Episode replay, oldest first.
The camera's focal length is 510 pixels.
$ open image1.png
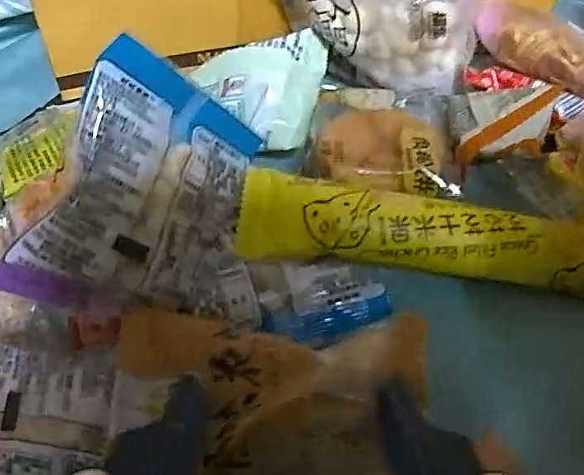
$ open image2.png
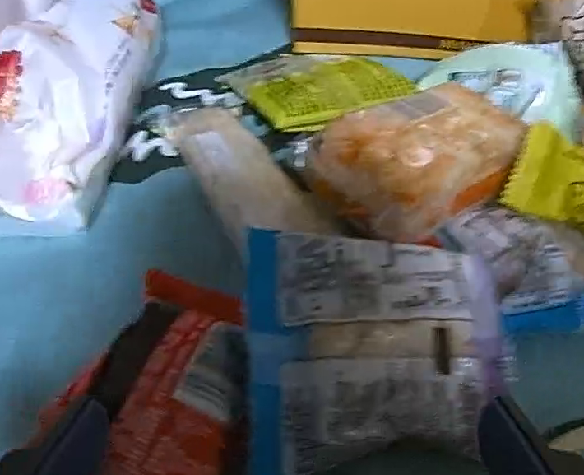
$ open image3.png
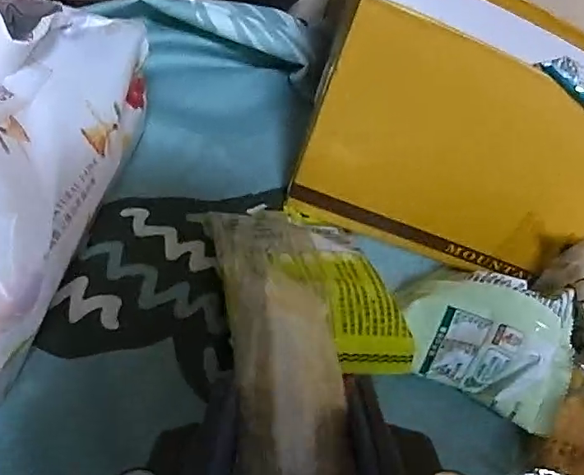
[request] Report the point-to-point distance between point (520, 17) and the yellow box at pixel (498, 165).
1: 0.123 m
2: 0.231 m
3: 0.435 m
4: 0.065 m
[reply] 2: 0.231 m
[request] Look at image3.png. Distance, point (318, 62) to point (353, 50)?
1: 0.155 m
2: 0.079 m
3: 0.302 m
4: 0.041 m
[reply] 1: 0.155 m
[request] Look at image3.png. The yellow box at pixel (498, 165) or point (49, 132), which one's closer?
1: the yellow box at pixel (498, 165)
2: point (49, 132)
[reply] 2: point (49, 132)
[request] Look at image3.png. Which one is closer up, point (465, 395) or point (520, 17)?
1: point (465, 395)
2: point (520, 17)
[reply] 1: point (465, 395)
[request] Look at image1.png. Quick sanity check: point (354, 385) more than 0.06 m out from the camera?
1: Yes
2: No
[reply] 1: Yes
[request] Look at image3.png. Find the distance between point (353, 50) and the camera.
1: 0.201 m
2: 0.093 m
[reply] 1: 0.201 m
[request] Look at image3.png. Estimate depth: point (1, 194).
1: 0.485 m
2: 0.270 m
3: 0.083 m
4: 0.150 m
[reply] 4: 0.150 m
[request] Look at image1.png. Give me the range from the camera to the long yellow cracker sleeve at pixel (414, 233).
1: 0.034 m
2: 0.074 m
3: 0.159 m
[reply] 3: 0.159 m
